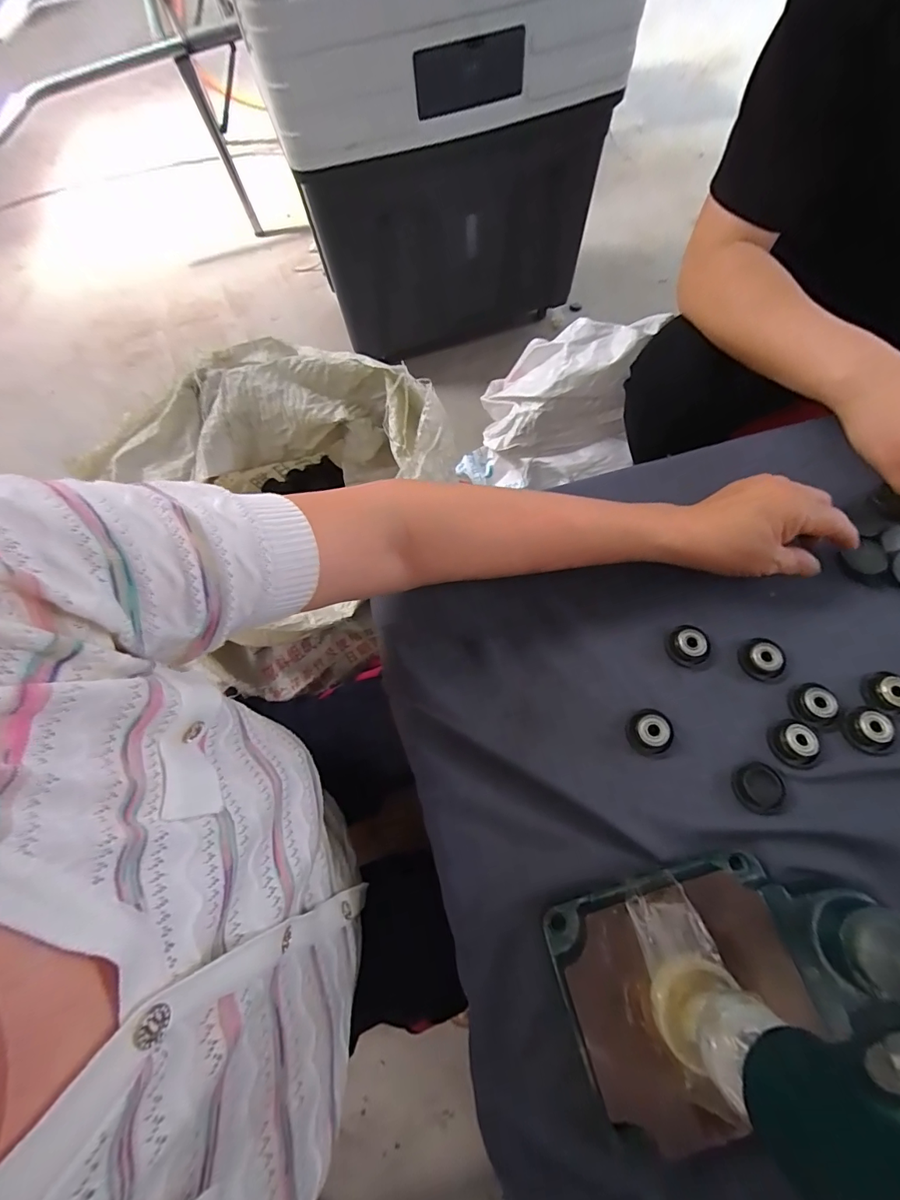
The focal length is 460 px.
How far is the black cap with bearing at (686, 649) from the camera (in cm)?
35.4
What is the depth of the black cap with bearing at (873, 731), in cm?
32.4
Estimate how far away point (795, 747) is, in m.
0.317
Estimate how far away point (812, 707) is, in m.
0.329
